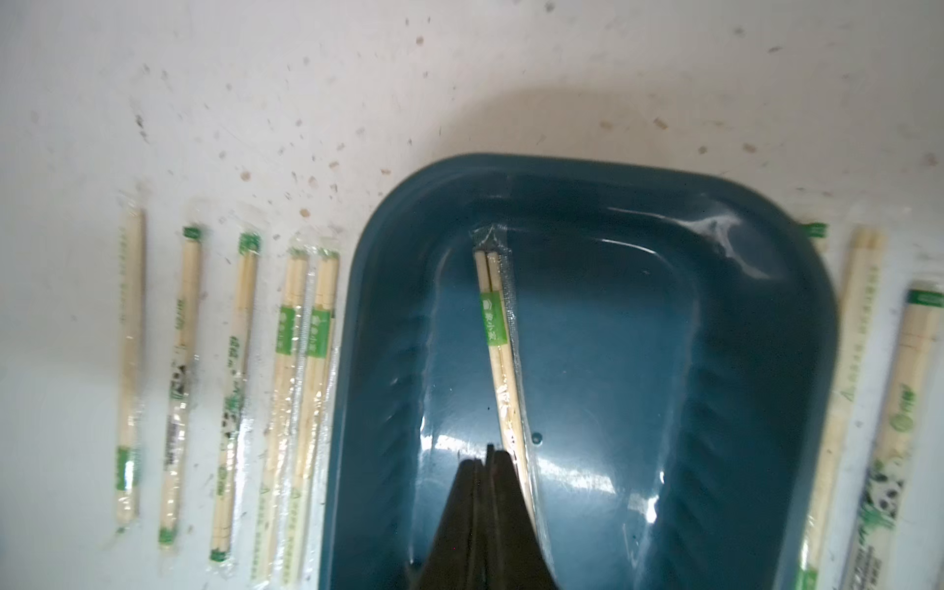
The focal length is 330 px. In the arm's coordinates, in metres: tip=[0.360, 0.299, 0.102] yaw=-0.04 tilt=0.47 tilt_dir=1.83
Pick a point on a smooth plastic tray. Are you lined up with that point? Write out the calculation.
Smooth plastic tray: pixel (676, 308)
Spot straight below the gripper: (504, 388)
Error right in the image: about 0.085 m
Error up in the image: about 0.041 m
Image right, in the arm's axes = (cos(yaw), sin(yaw)) = (cos(-0.04), sin(-0.04)) = (0.999, -0.040)
Image up, in the arm's axes = (-sin(yaw), cos(yaw)) = (0.040, 0.999)
Move = error right * image right + error up * image up = 0.085 * (0.999, -0.040) + 0.041 * (0.040, 0.999) = (0.087, 0.038) m
Goal = tip + move = (0.360, 0.299) + (0.087, 0.038) = (0.447, 0.337) m
Length of the move = sqrt(0.087^2 + 0.038^2) = 0.095 m
Lined up (within 0.02 m)? 0.095 >= 0.02, so no
